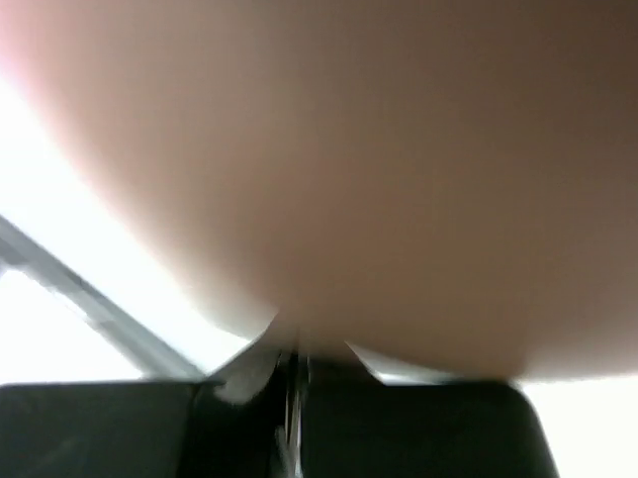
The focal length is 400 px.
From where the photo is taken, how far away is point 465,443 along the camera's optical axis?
29 mm

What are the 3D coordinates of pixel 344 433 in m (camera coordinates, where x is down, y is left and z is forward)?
(0.015, -0.002, 0.030)

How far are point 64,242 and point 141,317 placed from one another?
9.5cm

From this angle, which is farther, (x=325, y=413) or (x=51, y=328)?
(x=51, y=328)

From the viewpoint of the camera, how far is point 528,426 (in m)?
0.03

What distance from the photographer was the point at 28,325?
29.1 cm

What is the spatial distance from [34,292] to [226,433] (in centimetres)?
32.4

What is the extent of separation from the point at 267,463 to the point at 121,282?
0.25 meters

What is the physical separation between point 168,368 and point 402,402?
0.25 meters

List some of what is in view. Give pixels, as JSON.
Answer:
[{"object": "pink shell", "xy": [350, 150]}]

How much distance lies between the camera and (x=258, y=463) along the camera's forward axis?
0.06 m

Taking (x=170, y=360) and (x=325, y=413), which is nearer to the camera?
(x=325, y=413)

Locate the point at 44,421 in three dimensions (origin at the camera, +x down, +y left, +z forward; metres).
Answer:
(0.014, 0.021, 0.031)

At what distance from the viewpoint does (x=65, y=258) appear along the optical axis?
29.4cm

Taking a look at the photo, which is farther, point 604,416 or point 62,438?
point 604,416

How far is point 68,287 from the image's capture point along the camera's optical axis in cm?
28.7

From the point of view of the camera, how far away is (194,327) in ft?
0.82

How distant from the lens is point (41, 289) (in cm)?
29.4
